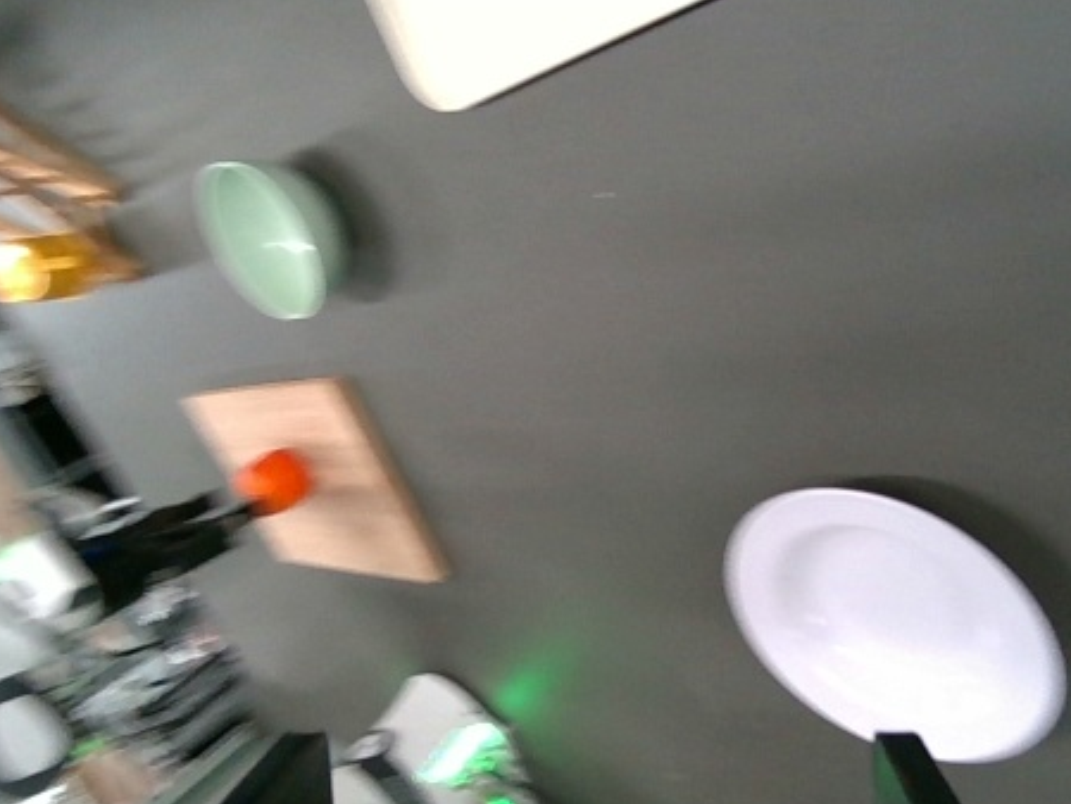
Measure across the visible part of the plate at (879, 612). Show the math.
Real span ~ 22.4 cm
Opposite edges: (728, 542), (1061, 708)
Span in pixels = sqrt((1061 - 728)**2 + (708 - 542)**2) = 372 px
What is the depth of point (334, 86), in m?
0.672
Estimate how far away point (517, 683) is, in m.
1.009
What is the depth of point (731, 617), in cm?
72.6
